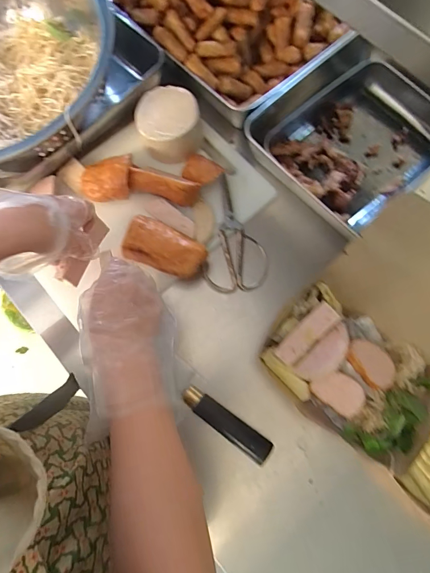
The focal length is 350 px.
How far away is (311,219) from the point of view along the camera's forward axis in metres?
0.52

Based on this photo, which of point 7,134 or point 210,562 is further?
point 7,134

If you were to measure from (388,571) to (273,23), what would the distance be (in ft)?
5.06

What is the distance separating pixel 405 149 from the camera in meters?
0.56

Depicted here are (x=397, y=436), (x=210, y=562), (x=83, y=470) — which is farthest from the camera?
(x=397, y=436)

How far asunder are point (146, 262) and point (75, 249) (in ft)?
0.30

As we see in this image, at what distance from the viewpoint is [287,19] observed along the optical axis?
0.53m

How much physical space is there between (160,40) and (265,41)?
167 millimetres

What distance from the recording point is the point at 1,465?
254 mm

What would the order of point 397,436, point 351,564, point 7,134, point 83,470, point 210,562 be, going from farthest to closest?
point 351,564
point 7,134
point 397,436
point 83,470
point 210,562

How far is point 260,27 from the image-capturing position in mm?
554

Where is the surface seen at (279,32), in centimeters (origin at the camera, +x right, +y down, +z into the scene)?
(10.0, -39.3, 54.4)

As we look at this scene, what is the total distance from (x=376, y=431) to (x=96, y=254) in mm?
411

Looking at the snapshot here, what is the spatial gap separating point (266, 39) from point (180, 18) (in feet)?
0.46

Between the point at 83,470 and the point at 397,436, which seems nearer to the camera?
the point at 83,470

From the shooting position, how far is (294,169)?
0.53m

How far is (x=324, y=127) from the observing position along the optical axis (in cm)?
55.1

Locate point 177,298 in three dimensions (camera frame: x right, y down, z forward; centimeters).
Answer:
(-5.4, 1.8, 50.5)

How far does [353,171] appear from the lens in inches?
21.11

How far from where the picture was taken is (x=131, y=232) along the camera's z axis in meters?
0.47

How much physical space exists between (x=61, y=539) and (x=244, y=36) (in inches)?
26.33

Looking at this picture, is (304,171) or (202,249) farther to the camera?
(304,171)

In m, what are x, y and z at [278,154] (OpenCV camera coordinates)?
(0.096, -0.200, 0.535)
